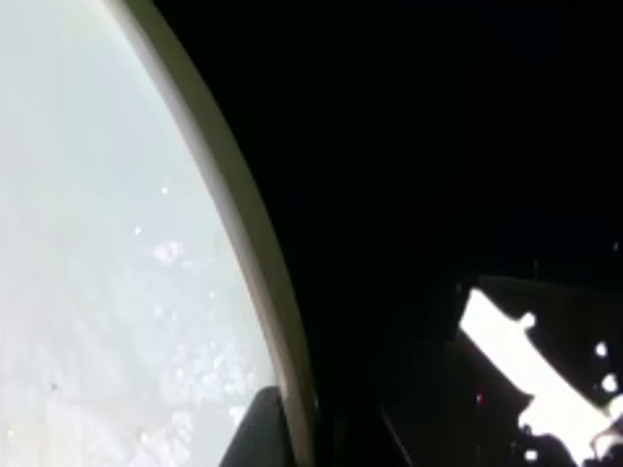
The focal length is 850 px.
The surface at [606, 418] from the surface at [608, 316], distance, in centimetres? Looks like 1.5 cm.
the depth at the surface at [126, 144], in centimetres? 11.2 cm, roughly.
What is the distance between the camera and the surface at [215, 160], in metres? It's roughly 0.109 m from the lens.
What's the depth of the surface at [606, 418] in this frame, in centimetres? That's 11.4 cm.
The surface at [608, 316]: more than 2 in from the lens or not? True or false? true
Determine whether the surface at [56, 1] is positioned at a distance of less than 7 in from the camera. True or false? true
